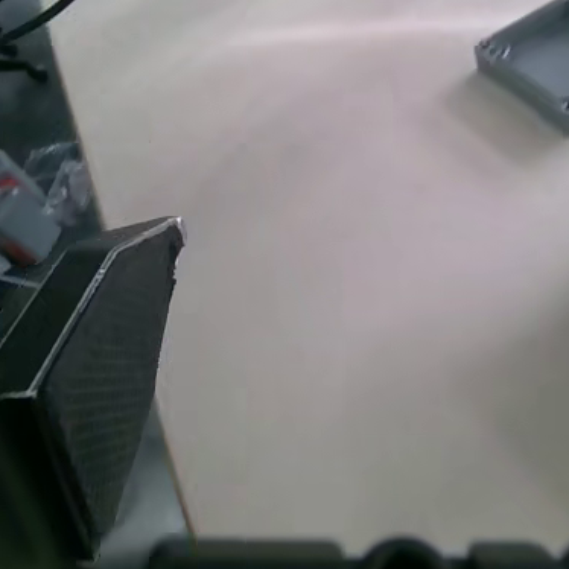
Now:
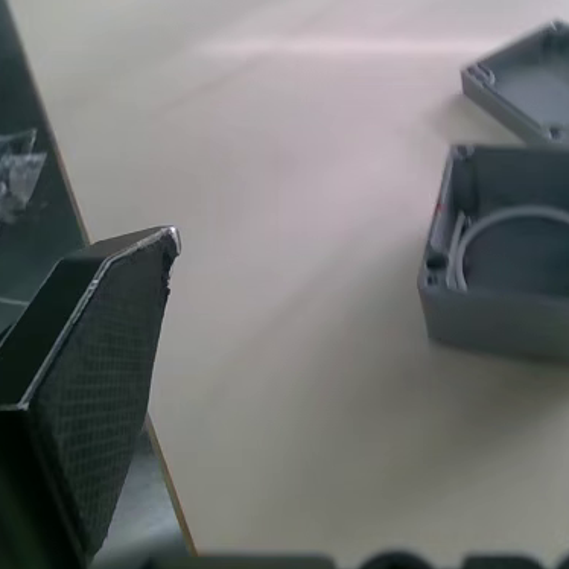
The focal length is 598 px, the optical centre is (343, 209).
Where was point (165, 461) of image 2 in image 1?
[168, 446]
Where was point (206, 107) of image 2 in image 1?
[222, 98]
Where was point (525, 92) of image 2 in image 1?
[543, 64]
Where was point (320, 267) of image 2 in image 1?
[325, 251]
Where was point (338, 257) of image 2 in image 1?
[343, 241]
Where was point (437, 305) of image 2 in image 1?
moved
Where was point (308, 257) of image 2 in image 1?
[313, 242]
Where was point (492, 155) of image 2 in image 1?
moved
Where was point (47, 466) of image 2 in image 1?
on the gripper
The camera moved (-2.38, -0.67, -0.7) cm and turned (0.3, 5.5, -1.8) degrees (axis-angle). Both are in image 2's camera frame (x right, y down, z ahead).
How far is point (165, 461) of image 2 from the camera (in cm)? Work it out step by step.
In image 1: (168, 446)
Lens distortion: small
Without the rotation = (168, 446) rotated by (-0.3, -5.5, 1.8) degrees = (95, 451)
Parallax in x = 95 − 165 = -70 px
Pixels from centre = 95 − 343 = -248 px
Depth = (focal length × move right − pixels from centre × move ahead) / parallax = (598 × (-2.38) − (-248) × (-0.7)) / (-70) = (-1423.24 − 173.6) / (-70) = -1596.84 / (-70) = 22.8 cm
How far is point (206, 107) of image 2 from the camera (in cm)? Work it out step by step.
In image 1: (222, 98)
Lens distortion: small
Without the rotation = (222, 98) rotated by (-0.3, -5.5, 1.8) degrees = (165, 94)
Parallax in x = 165 − 206 = -41 px
Pixels from centre = 165 − 343 = -178 px
Depth = (focal length × move right − pixels from centre × move ahead) / parallax = (598 × (-2.38) − (-178) × (-0.7)) / (-41) = (-1423.24 − 124.6) / (-41) = -1547.84 / (-41) = 37.8 cm
